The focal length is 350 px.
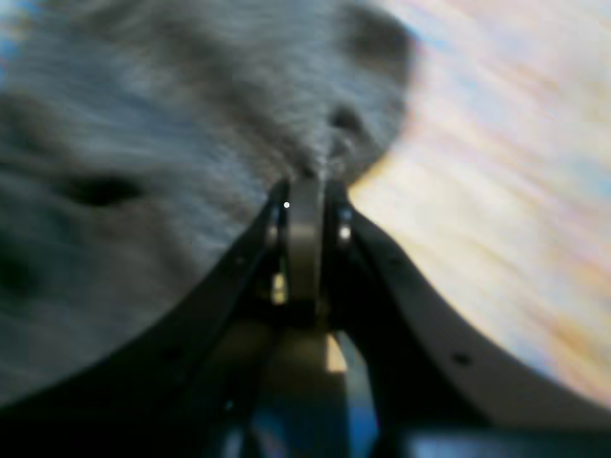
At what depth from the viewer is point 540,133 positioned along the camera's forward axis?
121 millimetres

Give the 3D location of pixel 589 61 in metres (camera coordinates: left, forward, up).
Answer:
(-0.105, 0.126, 0.062)

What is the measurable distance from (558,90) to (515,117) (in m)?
0.020

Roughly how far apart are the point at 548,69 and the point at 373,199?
83 mm

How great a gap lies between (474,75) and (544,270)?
7.2 centimetres

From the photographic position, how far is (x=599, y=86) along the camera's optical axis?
0.125 m

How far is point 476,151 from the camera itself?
12.0 cm

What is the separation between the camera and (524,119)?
122mm

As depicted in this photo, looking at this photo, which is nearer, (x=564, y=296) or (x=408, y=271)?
(x=408, y=271)

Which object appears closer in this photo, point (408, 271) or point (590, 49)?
point (408, 271)

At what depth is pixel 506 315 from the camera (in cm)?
11.2

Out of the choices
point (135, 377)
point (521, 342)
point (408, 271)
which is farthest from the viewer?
point (521, 342)

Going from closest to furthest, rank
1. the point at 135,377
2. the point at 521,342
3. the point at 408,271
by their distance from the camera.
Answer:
the point at 135,377 < the point at 408,271 < the point at 521,342

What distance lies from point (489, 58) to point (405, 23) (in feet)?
0.107

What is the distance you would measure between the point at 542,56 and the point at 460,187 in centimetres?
6.0

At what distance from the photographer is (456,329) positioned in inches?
2.47

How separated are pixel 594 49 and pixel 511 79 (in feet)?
0.119

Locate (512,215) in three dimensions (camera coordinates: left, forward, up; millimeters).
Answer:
(-71, 117, 4)

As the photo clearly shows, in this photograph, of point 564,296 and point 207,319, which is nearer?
point 207,319

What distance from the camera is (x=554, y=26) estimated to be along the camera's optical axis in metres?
0.127

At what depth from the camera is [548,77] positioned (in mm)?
124

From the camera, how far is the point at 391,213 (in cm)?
11.6

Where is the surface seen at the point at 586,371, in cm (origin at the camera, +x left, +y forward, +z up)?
(-9.2, 11.2, -4.7)
